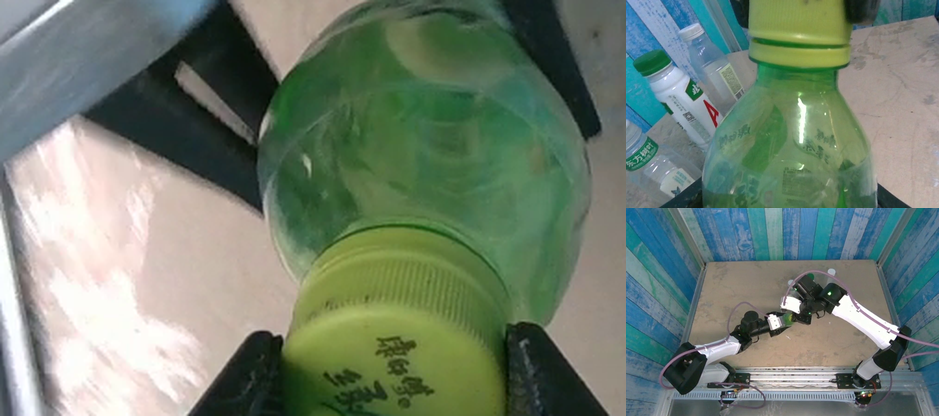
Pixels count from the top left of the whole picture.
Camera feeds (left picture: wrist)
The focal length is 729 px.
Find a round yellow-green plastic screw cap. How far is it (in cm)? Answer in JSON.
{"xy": [395, 372], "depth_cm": 7.8}
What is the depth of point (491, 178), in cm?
11.3
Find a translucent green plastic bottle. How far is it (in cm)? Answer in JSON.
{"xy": [432, 187], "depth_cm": 10.9}
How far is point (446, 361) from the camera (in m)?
0.083
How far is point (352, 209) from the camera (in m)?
0.111
